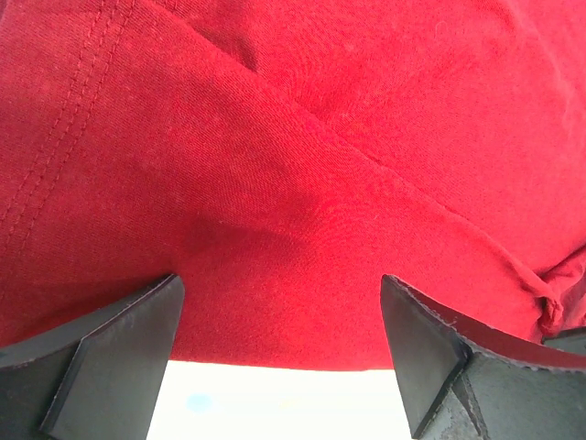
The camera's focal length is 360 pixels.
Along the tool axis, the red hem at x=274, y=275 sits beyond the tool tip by 11 millimetres.
